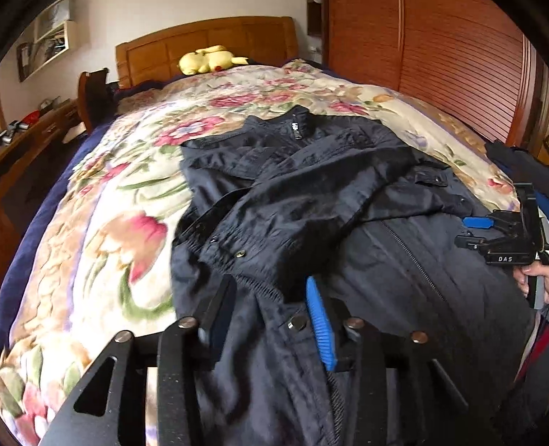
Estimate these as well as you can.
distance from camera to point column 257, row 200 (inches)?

roughly 10.1 in

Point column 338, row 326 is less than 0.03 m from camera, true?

no

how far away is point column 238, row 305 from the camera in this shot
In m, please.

roughly 0.197 m

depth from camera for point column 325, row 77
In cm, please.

roughly 107.9 cm

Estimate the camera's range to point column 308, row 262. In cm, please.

roughly 20.9 cm

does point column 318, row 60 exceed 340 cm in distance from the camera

no

